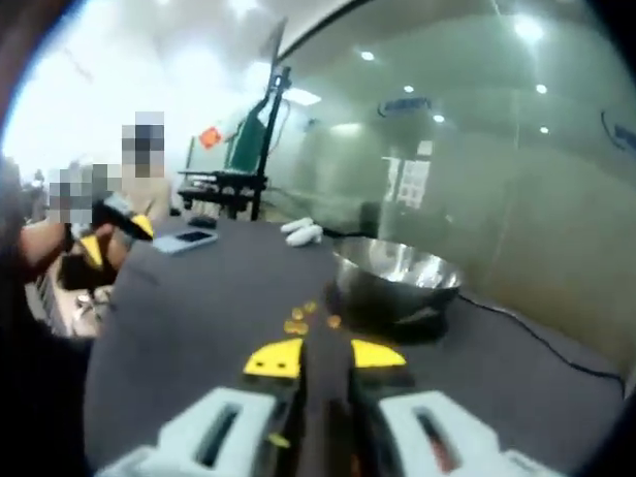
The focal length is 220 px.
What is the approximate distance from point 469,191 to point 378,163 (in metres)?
0.353

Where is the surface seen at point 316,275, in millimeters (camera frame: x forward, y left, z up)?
(410, 3, -70)

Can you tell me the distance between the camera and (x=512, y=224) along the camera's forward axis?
1.166 ft

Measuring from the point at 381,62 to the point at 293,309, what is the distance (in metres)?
0.968

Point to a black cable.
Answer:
(545, 343)

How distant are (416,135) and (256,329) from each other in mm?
678

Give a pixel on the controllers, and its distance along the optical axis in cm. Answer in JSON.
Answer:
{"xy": [304, 231], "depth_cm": 58.8}

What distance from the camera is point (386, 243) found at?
376 mm

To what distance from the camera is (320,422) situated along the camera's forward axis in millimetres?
121

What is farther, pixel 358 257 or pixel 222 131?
pixel 222 131

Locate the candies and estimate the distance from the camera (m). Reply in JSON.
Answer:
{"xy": [297, 322], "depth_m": 0.252}

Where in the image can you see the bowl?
(395, 276)

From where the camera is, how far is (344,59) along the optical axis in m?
0.857

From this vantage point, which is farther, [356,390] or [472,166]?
[472,166]

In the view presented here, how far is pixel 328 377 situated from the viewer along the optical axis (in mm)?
173

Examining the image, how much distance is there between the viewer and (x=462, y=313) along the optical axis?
0.329 metres

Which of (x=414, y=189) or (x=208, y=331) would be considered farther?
(x=414, y=189)

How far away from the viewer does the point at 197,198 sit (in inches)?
61.77

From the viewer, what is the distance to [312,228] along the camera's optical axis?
1.994 feet

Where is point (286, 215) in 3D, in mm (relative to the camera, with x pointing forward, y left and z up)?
(1328, 194, 143)

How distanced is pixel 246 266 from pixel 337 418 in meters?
0.308
